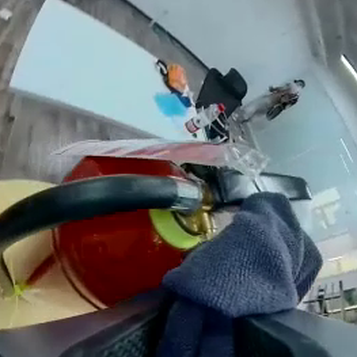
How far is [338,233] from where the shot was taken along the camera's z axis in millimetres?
3848

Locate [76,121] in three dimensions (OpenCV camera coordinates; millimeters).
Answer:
(-773, -437, 1480)

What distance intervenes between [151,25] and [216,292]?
4658mm

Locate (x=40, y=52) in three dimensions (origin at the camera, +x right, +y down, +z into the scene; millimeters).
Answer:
(-443, -403, 545)

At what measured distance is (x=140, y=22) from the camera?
10.558 ft

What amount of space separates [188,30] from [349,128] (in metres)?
4.346

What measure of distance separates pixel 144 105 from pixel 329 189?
4.992 m

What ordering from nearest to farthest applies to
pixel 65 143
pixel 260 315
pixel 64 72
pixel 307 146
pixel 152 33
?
pixel 260 315
pixel 64 72
pixel 65 143
pixel 152 33
pixel 307 146

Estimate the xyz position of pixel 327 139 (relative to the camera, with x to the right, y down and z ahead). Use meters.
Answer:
(3.651, -1.042, 4.293)

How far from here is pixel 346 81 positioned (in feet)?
13.399

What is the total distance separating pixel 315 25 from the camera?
3376mm

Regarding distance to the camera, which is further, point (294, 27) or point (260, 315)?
point (294, 27)

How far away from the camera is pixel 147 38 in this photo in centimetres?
312.8

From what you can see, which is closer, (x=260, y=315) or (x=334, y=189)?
(x=260, y=315)

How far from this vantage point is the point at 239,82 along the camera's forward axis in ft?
5.582

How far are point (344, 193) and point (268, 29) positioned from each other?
416.2 cm

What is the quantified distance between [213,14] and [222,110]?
13.352 feet

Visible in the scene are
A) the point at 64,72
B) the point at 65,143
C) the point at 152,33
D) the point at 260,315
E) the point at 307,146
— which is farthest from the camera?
the point at 307,146

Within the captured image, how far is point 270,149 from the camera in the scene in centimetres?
518.9

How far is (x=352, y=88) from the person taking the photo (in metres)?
3.982

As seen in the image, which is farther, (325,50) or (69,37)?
(325,50)

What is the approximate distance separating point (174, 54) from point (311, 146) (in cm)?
383.8

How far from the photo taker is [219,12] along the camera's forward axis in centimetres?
350.4
